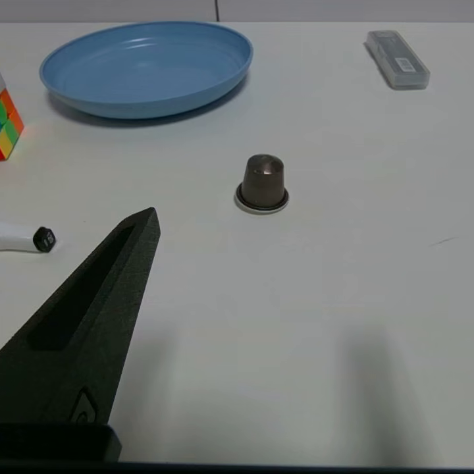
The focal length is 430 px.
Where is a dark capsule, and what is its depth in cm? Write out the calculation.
Position in the image: (261, 183)
Opposite edges: (262, 154), (262, 212)
Apparent span = 212 - 154 = 58 px
Physical span ≈ 3.8 cm
Depth = focal length · physical span / apparent span = 430 · 3.8 / 58 = 28.2 cm
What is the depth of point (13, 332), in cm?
21.7
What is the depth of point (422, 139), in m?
0.348
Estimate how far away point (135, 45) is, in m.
0.468
